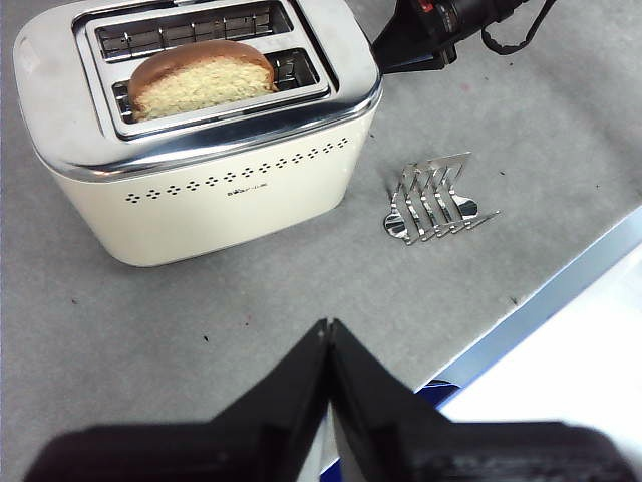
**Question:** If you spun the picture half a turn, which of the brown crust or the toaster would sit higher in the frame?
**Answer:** The toaster.

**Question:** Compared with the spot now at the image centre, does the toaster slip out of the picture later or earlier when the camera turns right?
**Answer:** Earlier.

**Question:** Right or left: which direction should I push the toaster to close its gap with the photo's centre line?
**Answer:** Right.

